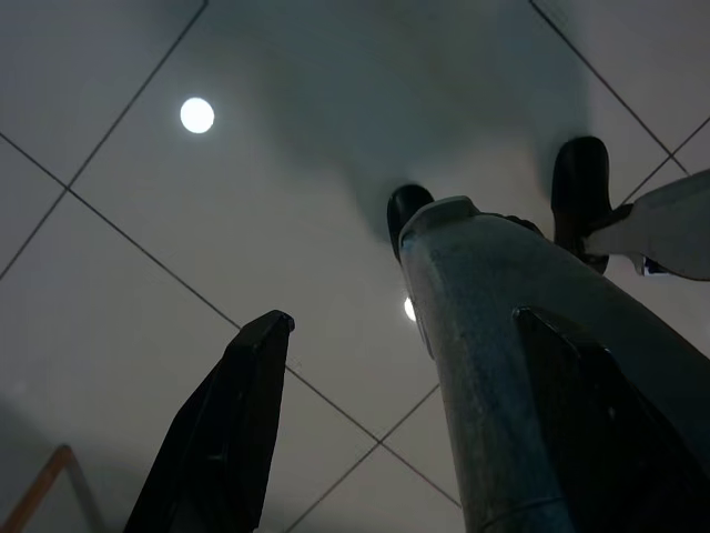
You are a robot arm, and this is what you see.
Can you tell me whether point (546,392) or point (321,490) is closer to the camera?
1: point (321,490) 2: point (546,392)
2
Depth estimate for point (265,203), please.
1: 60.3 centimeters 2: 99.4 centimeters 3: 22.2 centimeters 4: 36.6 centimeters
1
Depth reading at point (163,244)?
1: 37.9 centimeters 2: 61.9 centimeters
2
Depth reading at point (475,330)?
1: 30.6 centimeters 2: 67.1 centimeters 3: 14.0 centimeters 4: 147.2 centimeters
3
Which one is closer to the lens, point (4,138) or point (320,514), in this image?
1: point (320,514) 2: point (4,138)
2
